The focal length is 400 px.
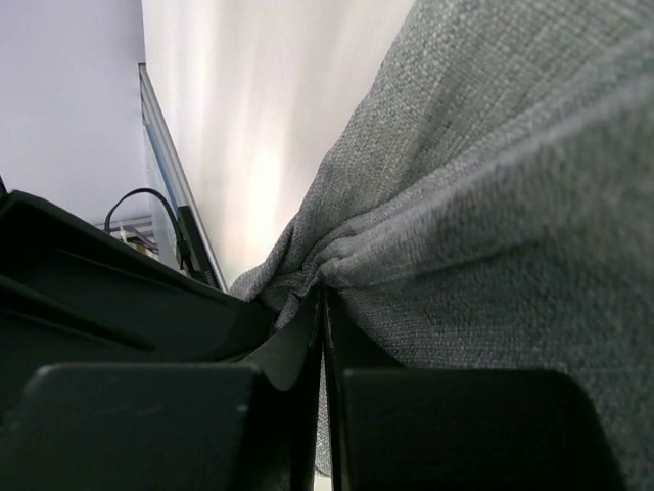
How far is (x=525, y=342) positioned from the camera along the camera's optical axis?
3.12 inches

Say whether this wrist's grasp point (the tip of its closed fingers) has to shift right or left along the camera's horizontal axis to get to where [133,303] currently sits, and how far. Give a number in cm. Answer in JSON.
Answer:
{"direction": "left", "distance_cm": 5.4}

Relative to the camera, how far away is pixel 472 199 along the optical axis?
0.076 meters

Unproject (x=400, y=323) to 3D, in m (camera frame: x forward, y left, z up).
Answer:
(0.109, -0.019, -0.021)

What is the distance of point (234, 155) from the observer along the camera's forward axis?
239 mm

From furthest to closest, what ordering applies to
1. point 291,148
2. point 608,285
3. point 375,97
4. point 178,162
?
point 178,162 > point 291,148 > point 375,97 > point 608,285

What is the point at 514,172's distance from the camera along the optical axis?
68 mm

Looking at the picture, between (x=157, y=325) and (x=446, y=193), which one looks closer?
(x=446, y=193)

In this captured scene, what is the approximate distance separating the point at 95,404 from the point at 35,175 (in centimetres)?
63.9

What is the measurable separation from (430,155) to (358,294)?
4.8 cm

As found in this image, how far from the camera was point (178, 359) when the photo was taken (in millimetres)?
110

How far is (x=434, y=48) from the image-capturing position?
8.0 centimetres

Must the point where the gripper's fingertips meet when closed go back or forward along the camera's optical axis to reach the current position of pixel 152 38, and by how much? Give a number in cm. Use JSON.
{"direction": "forward", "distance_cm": 23.4}

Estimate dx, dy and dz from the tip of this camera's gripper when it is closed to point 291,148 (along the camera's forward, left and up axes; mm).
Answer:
(21, 13, 59)

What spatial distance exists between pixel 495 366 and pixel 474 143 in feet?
0.156

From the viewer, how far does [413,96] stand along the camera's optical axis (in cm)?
8.8

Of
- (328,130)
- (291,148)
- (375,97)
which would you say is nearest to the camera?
(375,97)

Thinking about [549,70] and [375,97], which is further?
[375,97]

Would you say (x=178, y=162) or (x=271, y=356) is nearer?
(x=271, y=356)

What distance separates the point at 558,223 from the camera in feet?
0.214

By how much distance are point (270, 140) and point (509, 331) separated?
14.1 cm

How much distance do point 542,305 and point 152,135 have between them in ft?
1.657

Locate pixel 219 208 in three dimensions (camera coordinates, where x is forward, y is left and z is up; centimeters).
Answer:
(29.7, 8.1, 2.7)

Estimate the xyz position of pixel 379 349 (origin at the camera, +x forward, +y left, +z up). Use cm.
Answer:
(8.8, -1.1, -2.3)

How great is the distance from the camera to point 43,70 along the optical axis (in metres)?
0.439

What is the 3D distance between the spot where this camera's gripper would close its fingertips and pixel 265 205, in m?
0.079
